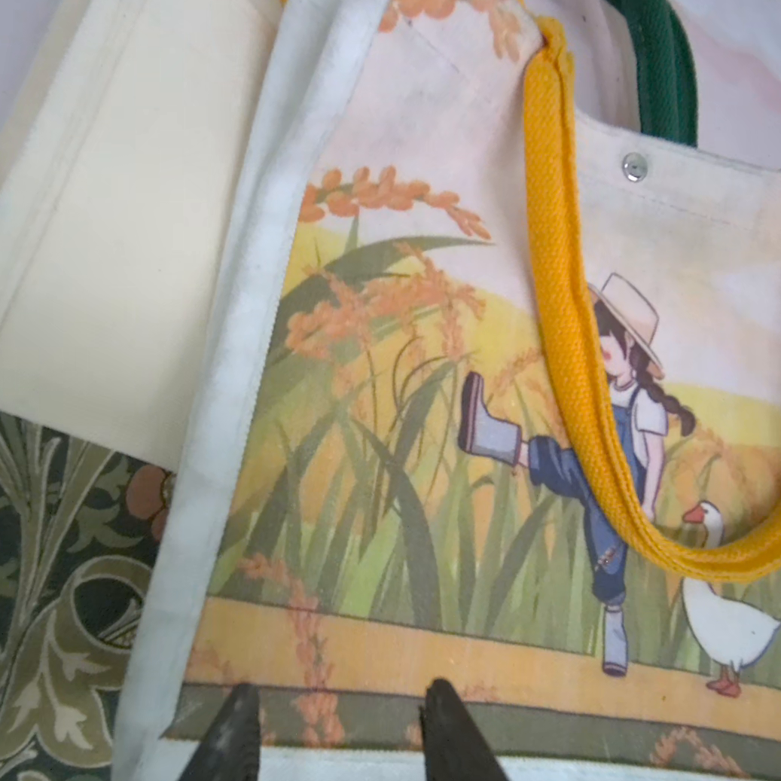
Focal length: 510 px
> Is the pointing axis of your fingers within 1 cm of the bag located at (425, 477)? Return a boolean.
False
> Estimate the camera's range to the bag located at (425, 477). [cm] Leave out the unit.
16.4
